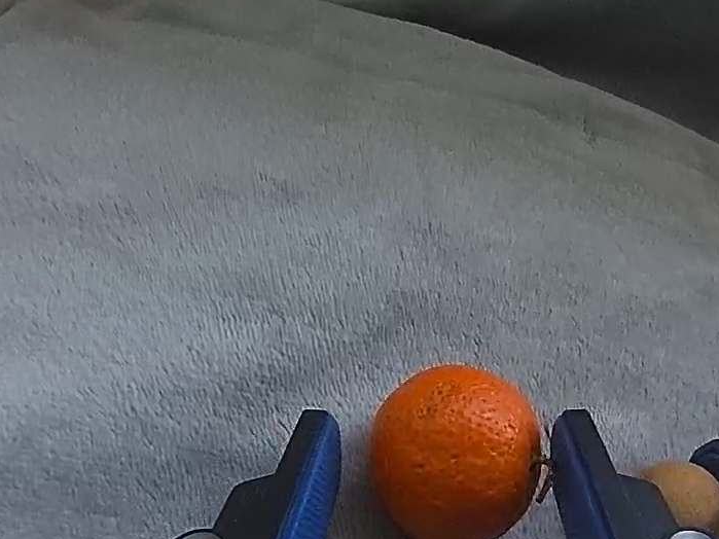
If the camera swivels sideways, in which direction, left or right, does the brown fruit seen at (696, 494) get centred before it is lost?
right
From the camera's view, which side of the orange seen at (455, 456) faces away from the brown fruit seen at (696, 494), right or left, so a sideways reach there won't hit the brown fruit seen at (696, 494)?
left
